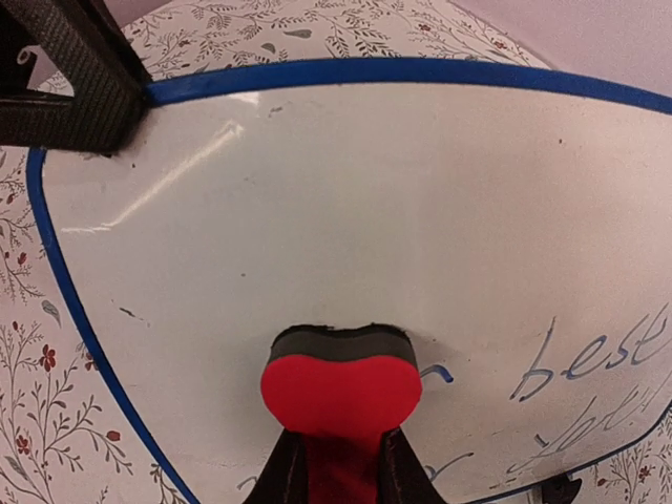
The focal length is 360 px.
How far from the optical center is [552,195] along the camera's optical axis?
0.263 ft

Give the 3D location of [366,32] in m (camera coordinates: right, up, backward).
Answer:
(0.031, 0.236, -0.338)

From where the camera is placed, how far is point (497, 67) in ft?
0.219

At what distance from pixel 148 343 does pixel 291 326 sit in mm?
43

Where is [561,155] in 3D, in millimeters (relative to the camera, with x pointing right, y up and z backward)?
(56, 24, -76)

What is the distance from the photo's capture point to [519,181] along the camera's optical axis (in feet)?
0.256

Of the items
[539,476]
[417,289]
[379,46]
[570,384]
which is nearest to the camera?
[417,289]

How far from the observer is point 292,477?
70mm

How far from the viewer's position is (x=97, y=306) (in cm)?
8.5

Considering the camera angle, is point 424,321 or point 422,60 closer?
point 422,60

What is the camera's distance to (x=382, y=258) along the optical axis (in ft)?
0.278

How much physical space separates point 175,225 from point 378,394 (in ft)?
0.201

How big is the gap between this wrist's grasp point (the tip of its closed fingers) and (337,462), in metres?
0.011

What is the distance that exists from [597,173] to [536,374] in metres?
0.071

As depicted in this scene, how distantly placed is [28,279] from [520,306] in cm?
33.6

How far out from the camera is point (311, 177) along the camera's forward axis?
75 mm

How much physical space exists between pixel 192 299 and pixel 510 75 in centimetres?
9.4

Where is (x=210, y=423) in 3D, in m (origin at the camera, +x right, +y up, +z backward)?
(-0.043, -0.059, -0.107)

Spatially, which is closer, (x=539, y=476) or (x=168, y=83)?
(x=168, y=83)

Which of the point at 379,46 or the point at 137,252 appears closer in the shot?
the point at 137,252

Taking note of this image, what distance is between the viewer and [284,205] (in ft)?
0.255

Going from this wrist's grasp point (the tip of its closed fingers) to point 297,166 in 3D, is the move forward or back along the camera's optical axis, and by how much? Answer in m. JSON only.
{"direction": "back", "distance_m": 0.019}

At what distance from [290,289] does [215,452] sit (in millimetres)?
80

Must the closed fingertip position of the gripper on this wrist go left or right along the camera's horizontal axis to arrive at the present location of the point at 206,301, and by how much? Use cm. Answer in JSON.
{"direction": "left", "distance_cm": 3.5}

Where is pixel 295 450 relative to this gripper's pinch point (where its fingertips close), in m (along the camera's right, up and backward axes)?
(-0.012, 0.003, 0.015)

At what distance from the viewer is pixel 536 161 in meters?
0.076

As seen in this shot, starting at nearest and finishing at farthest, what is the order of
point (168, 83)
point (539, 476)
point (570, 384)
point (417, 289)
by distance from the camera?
point (168, 83)
point (417, 289)
point (570, 384)
point (539, 476)
